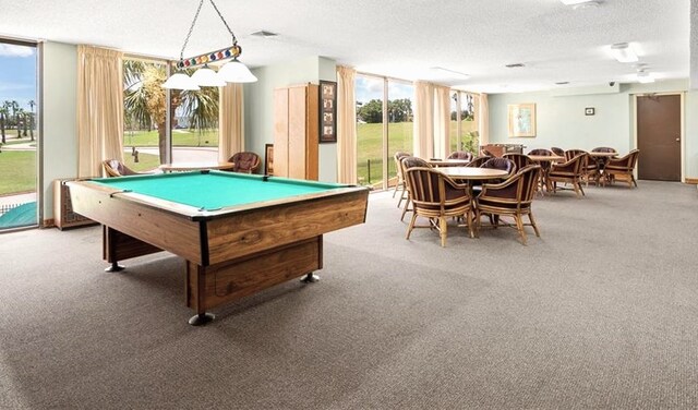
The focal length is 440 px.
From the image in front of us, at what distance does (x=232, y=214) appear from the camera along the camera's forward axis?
242 cm

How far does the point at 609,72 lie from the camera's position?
945 cm

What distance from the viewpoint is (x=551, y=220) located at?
6.26m

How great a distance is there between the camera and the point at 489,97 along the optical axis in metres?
14.1

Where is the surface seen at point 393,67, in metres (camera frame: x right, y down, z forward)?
(0.86, -2.67, 8.48)

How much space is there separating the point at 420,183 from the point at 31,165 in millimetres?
5523

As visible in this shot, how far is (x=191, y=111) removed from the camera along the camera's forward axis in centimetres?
768

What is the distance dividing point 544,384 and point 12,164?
283 inches

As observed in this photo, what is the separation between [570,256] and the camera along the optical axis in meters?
4.41

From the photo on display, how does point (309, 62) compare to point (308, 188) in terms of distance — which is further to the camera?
point (309, 62)

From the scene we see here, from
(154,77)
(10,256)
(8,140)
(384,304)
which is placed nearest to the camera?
(384,304)

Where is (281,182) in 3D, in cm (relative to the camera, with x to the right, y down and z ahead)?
(-59, -20, 386)

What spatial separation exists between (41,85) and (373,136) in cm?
666

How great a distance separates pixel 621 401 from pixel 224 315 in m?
2.30

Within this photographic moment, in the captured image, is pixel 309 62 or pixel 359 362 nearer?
pixel 359 362

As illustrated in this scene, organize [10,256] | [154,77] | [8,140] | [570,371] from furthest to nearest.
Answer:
[154,77] → [8,140] → [10,256] → [570,371]

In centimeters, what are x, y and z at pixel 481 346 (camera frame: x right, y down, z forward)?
(76, 81, 251)

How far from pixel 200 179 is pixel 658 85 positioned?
12071mm

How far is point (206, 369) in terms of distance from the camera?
229 centimetres

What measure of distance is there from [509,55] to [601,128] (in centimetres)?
659

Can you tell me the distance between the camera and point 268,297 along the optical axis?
3.32 m

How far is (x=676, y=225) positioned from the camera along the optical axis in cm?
592
